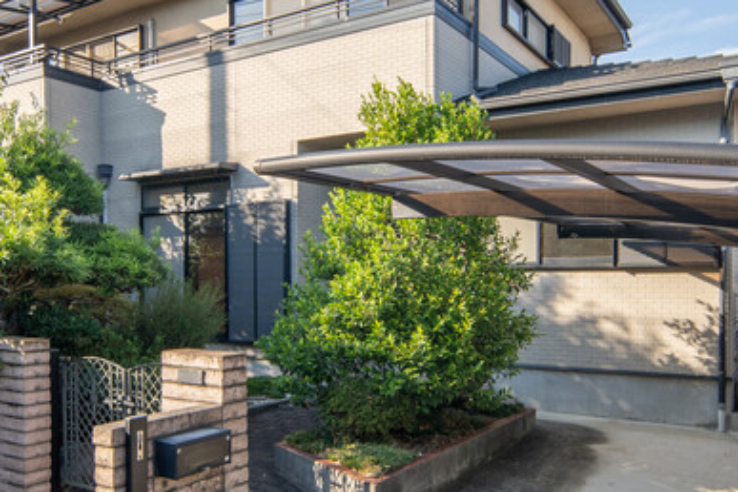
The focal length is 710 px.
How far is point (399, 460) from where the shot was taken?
19.7 feet

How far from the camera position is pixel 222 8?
12894 mm

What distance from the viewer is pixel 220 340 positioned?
11.9 m

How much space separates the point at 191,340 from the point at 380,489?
3.67 metres

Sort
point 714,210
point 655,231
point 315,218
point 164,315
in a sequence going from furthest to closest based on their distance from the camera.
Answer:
1. point 315,218
2. point 164,315
3. point 655,231
4. point 714,210

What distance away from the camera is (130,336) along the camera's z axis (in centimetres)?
798

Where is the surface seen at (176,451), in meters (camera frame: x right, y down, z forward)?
(-1.06, 1.11, 4.04)

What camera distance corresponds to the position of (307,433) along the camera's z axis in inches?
271

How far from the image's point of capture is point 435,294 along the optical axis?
21.7ft

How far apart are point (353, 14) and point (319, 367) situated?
21.9ft

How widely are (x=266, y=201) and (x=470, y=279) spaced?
5.12 m

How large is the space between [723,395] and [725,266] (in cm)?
157

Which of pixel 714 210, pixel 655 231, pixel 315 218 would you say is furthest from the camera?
pixel 315 218

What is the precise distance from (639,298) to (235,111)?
666cm

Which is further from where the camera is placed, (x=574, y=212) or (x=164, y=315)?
(x=164, y=315)

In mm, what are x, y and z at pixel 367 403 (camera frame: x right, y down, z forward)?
(-22, 1391, 6588)

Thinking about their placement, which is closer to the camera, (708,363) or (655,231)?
(655,231)

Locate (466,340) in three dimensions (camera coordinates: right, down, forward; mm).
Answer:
(882, 838, 6639)

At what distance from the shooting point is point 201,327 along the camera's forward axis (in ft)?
28.1

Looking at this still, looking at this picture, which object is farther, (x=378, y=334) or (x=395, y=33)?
(x=395, y=33)

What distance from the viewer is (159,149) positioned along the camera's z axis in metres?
12.4

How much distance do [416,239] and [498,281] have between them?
1.02 m

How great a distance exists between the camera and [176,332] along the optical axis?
8331mm
